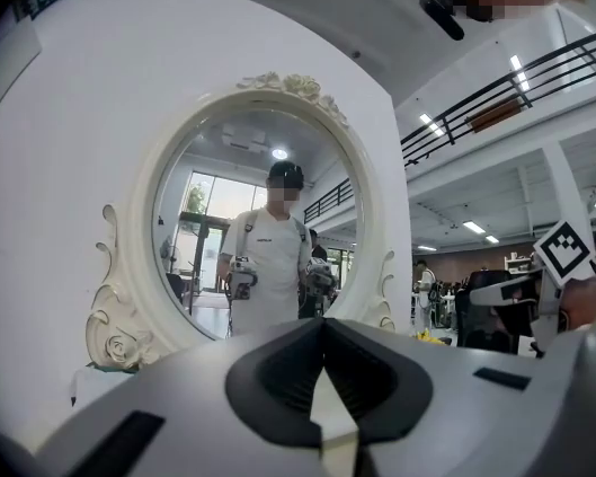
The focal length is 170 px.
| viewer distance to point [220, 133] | 0.33 m. |
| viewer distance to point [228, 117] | 0.34 m. |
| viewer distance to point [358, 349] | 0.07 m. |
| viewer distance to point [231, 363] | 0.06 m. |
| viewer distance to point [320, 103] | 0.38 m. |
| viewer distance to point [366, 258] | 0.37 m. |
